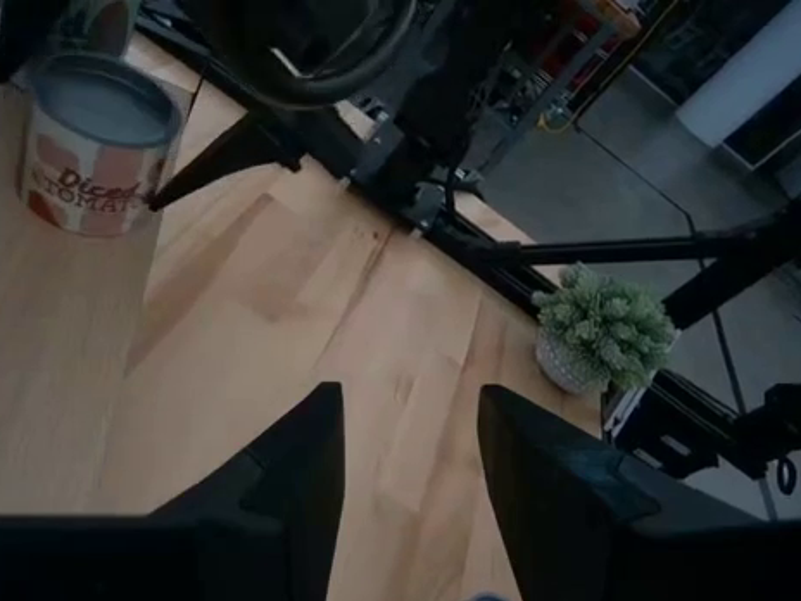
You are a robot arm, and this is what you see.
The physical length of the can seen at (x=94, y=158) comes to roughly 0.084 m.
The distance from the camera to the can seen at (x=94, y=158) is 0.239 m.
